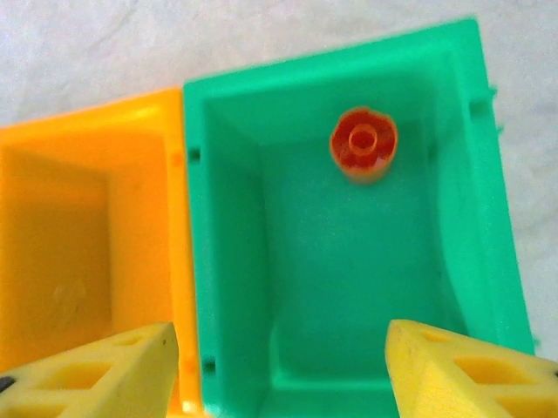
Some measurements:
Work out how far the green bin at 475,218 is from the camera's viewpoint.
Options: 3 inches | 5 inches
5 inches
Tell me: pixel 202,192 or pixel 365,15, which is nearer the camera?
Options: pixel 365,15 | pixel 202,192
pixel 202,192
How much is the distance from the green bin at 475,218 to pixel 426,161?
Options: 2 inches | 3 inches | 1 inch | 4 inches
3 inches
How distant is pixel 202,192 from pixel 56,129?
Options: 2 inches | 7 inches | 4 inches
4 inches
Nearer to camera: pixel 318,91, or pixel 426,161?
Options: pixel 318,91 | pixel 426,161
pixel 318,91
